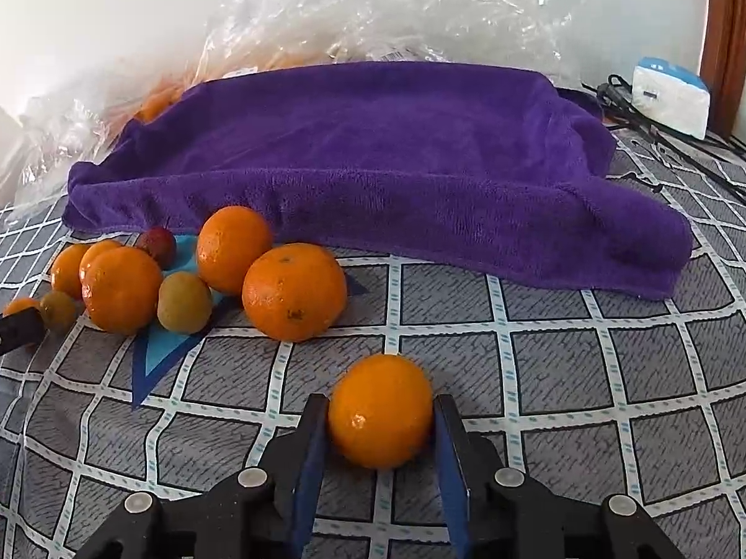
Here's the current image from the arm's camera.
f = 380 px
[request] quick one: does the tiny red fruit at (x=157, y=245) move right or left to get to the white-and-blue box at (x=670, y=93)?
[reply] right
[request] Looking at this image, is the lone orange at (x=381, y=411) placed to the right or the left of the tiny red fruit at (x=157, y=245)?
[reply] right
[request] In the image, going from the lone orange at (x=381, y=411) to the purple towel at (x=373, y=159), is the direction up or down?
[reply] up
